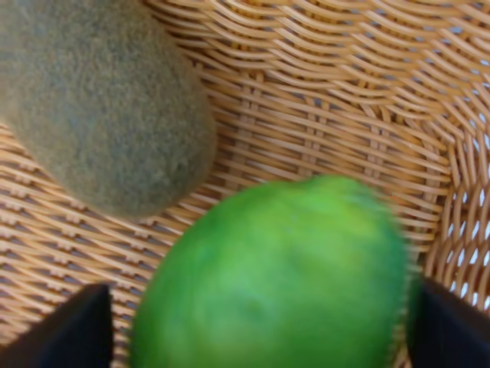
How should I move — left/right, up/down — so the gripper aims at the kiwi at x=100, y=107?

4.4cm left, 4.5cm up

how far ahead of the gripper tips is the kiwi at x=100, y=107 along its axis

around 2.9cm

